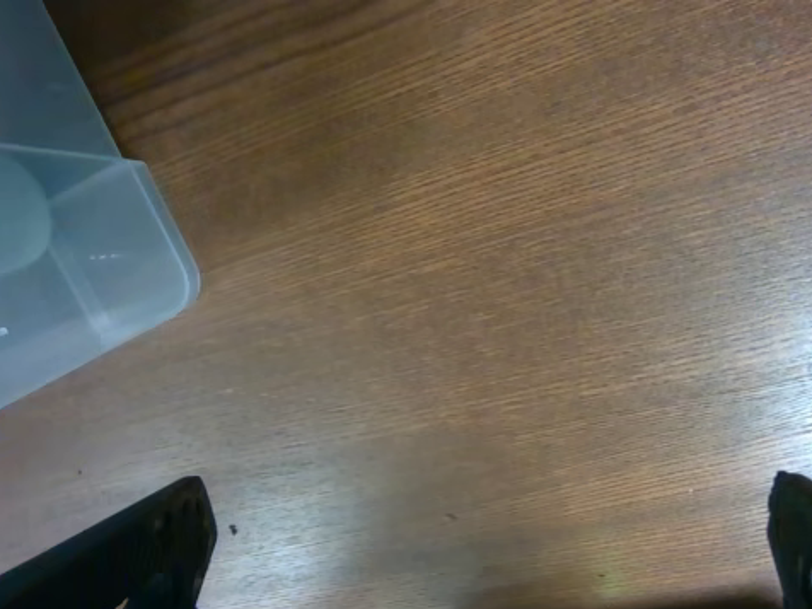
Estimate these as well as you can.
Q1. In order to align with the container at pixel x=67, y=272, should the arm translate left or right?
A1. left

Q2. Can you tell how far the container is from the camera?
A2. ~29.1 cm

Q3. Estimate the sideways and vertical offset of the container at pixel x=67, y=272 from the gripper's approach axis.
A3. 21.9 cm left; 3.4 cm down

